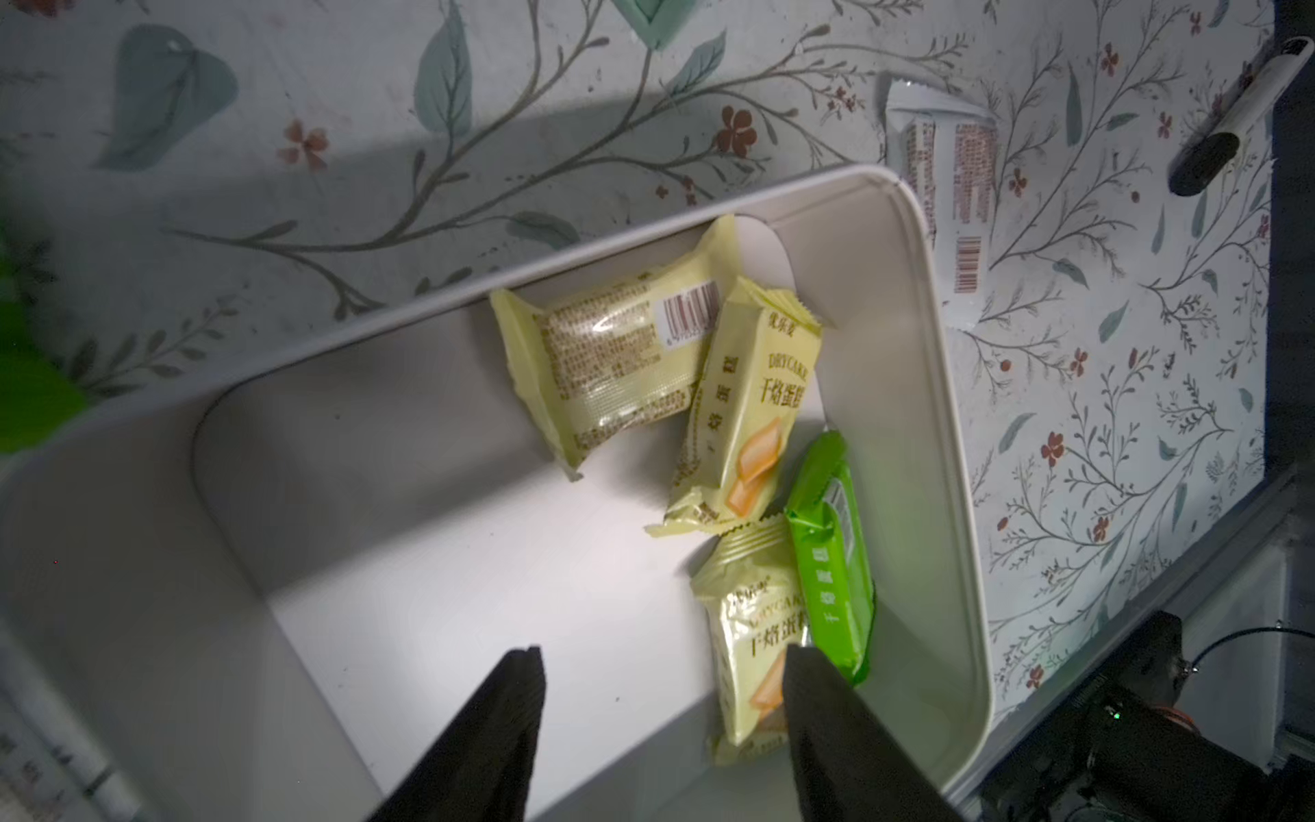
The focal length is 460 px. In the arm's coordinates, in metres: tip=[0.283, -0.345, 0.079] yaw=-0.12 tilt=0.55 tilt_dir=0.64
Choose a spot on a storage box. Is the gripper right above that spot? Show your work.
Storage box: at (950, 440)
Going straight down, the gripper lands at: (580, 556)
Gap right in the image ≈ 0.097 m
Gap up in the image ≈ 0.037 m
Image right, in the arm's axes = (cos(yaw), sin(yaw)) = (cos(-0.12), sin(-0.12)) = (0.993, -0.120)
Image up, in the arm's axes = (-sin(yaw), cos(yaw)) = (0.120, 0.993)
Move = gap right * image right + gap up * image up = 0.097 * (0.993, -0.120) + 0.037 * (0.120, 0.993) = (0.101, 0.025) m
New position = tip + move = (0.283, -0.345) + (0.101, 0.025) = (0.384, -0.320) m
Length of the move = sqrt(0.101^2 + 0.025^2) = 0.104 m
Lined up (within 0.02 m)? 0.104 >= 0.02, so no
